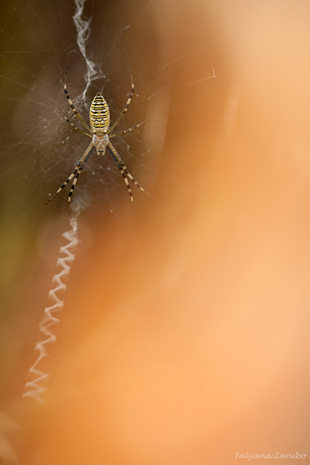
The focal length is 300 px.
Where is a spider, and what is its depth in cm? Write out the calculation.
Pixel: (99, 138)
Endpoints: (69, 213), (129, 68)
Size in pixels = sqrt((129 - 69)**2 + (213 - 68)**2) = 157 px
Physical size ~ 4.4 cm
Depth = focal length * physical size / size in pixels = 300 * 4.4 / 157 = 8.4 cm
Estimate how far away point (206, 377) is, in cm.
5.9
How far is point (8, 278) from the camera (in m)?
0.07
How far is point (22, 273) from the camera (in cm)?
7.2
